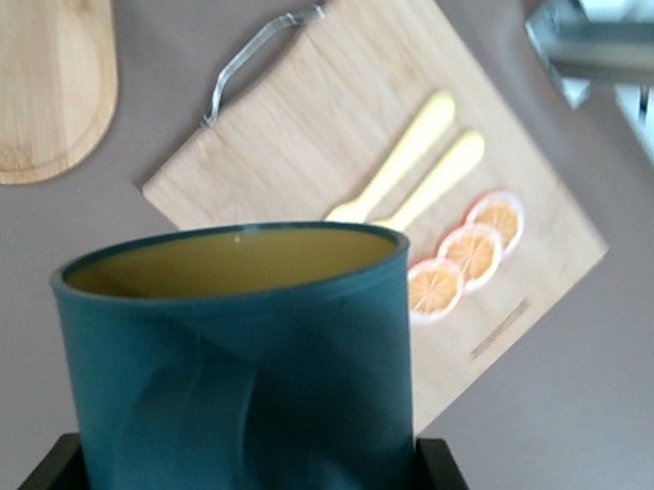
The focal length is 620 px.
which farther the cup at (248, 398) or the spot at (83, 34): the spot at (83, 34)
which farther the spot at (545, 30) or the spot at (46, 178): the spot at (545, 30)
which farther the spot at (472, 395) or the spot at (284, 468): the spot at (472, 395)
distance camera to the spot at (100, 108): 39.1 centimetres
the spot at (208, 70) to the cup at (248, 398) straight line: 34.8 centimetres
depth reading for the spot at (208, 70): 41.3 centimetres
